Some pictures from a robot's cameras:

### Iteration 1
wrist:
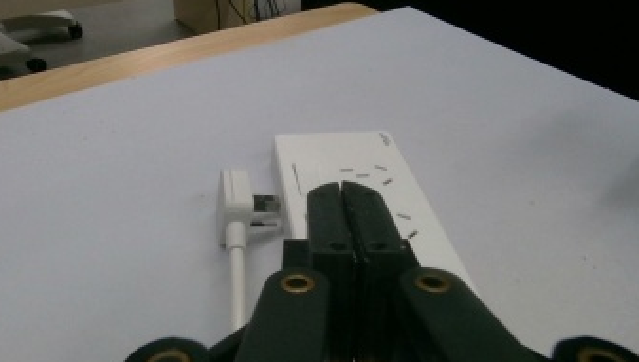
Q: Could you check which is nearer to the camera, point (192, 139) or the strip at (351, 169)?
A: strip at (351, 169)
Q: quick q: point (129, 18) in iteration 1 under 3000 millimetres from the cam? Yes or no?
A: yes
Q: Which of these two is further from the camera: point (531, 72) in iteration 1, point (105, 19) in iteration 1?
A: point (105, 19) in iteration 1

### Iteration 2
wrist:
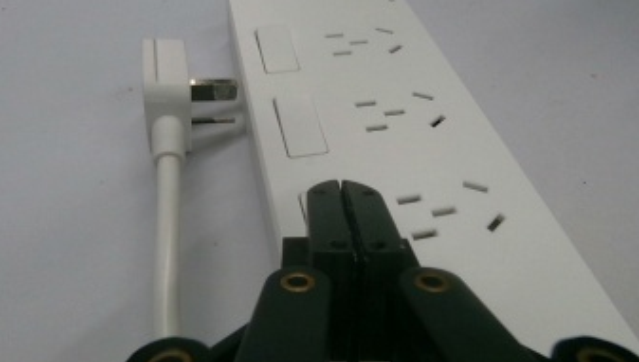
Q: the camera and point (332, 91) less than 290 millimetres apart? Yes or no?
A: yes
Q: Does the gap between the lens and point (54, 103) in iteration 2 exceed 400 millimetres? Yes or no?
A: no
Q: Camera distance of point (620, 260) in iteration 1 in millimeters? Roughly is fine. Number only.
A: 264

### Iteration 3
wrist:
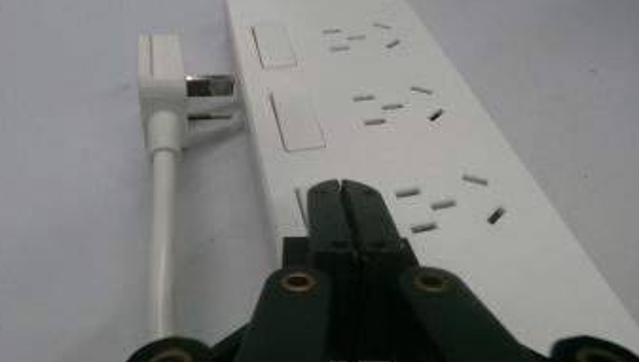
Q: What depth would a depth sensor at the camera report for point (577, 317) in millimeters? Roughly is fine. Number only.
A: 107
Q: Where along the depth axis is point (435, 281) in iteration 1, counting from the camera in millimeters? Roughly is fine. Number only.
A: 74
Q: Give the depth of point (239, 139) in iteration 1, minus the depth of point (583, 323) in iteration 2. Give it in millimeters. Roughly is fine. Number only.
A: 205
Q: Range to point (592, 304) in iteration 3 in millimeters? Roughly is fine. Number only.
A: 110
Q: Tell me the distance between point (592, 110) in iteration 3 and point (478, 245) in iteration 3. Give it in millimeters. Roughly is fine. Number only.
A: 123
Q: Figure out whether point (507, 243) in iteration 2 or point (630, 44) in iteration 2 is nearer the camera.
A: point (507, 243) in iteration 2
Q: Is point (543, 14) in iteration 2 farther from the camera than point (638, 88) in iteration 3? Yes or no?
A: yes
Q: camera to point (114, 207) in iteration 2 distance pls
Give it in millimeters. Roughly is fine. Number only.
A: 146
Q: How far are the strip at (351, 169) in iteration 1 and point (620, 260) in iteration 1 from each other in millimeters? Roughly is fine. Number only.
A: 178
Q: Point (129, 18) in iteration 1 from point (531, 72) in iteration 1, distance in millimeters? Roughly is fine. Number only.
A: 1924
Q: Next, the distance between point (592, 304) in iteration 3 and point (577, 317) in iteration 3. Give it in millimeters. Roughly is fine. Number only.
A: 7
